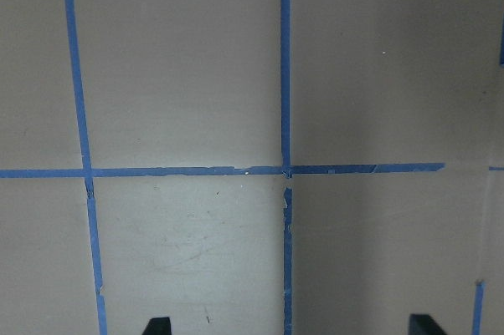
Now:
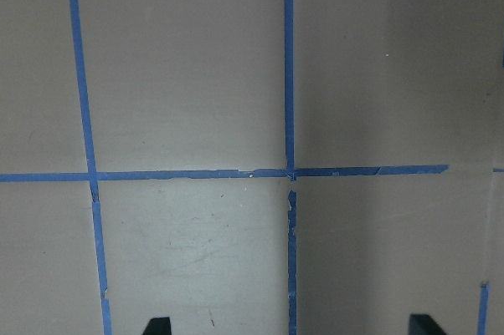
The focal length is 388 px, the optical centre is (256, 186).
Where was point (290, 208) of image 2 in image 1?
[285, 205]
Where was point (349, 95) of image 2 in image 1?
[346, 92]
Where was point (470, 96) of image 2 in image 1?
[466, 94]
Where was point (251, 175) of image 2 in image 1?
[247, 173]
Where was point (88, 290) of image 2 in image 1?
[83, 286]
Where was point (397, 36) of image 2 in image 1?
[394, 33]
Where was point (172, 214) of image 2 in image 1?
[167, 211]
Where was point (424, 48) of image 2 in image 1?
[420, 45]
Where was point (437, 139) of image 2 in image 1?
[433, 137]
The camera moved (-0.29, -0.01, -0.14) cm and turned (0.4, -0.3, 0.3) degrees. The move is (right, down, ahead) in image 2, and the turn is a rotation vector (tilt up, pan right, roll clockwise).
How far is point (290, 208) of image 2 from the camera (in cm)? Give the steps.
Same point in image 1: (285, 205)
Lens distortion: small
Without the rotation = (285, 205) rotated by (-0.4, 0.3, -0.3) degrees = (287, 208)
Disparity in x = 287 − 290 = -3 px, too small to triangulate
Depth ≈ 47.0 cm
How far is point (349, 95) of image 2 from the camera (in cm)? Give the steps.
Same point in image 1: (346, 92)
Lens distortion: small
Without the rotation = (346, 92) rotated by (-0.4, 0.3, -0.3) degrees = (348, 94)
Disparity in x = 348 − 349 = -1 px, too small to triangulate
Depth ≈ 44.4 cm
